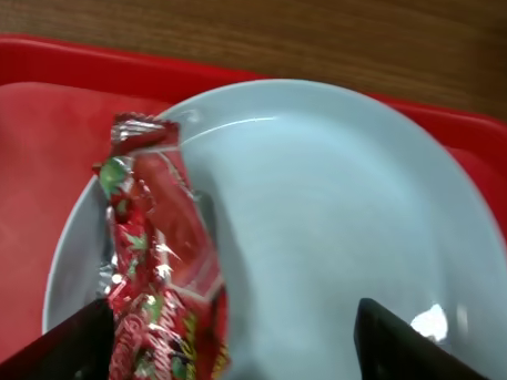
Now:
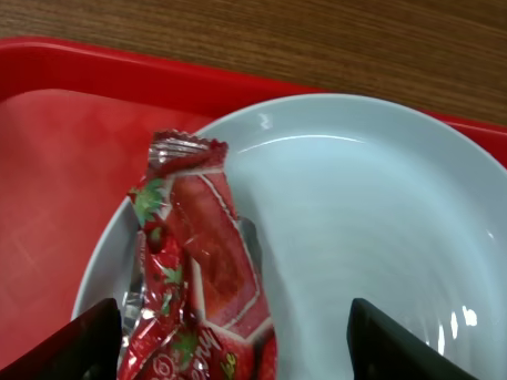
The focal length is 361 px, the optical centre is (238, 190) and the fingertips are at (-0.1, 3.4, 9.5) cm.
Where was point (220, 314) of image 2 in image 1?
[182, 277]
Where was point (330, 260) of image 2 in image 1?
[282, 228]
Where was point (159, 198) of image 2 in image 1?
[121, 173]
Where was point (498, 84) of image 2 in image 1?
[441, 69]
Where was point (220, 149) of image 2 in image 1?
[174, 128]
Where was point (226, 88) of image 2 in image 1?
[187, 77]
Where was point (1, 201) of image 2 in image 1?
out of view
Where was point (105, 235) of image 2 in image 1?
[76, 209]
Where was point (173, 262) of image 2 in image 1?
[138, 231]
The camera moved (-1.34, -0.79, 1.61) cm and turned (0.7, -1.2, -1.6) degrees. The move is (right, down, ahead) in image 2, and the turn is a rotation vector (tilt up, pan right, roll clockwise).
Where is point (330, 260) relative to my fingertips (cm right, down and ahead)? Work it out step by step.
In image 1: (282, 228)
Lens distortion: small
Without the rotation = (282, 228) rotated by (-0.7, 1.2, 1.6) degrees = (289, 234)
Parallax in x = 289 − 330 = -41 px
Pixels from centre = 289 − 238 = 51 px
Depth = (focal length × move right − pixels from centre × move ahead) / parallax = (361 × (-1.34) − 51 × 1.61) / (-41) = (-483.74 − 82.11) / (-41) = -565.85 / (-41) = 13.8 cm
Right of the camera = (x − centre x) × depth / focal length = (330 − 238) × 13.8 / 361 = 3.5 cm
Down from the camera = (y − centre y) × depth / focal length = (260 − 190) × 13.8 / 361 = 2.7 cm
From the fingertips = (right, down, depth) − fingertips = (3.5, 2.7, 13.8) − (-0.1, 3.4, 9.5) = (3.6, -0.7, 4.3) cm
Between the fingers? no
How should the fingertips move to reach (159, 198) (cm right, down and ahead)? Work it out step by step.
In image 1: (121, 173)
Lens distortion: small
Without the rotation = (121, 173) rotated by (-0.7, 1.2, 1.6) degrees = (130, 174)
Parallax in x = 130 − 159 = -29 px
Pixels from centre = 130 − 238 = -108 px
Depth = (focal length × move right − pixels from centre × move ahead) / parallax = (361 × (-1.34) − (-108) × 1.61) / (-29) = (-483.74 − (-173.88)) / (-29) = -309.86 / (-29) = 10.7 cm
Right of the camera = (x − centre x) × depth / focal length = (159 − 238) × 10.7 / 361 = -2.3 cm
Down from the camera = (y − centre y) × depth / focal length = (198 − 190) × 10.7 / 361 = 0.2 cm
From the fingertips = (right, down, depth) − fingertips = (-2.3, 0.2, 10.7) − (-0.1, 3.4, 9.5) = (-2.2, -3.2, 1.2) cm
Between the fingers? no
